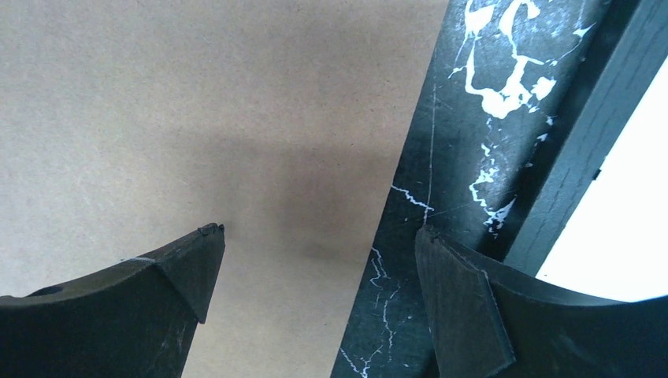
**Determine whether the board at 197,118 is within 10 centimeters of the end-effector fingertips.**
Yes.

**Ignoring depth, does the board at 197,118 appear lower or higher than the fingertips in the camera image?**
Higher.

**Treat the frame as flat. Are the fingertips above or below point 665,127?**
Below.

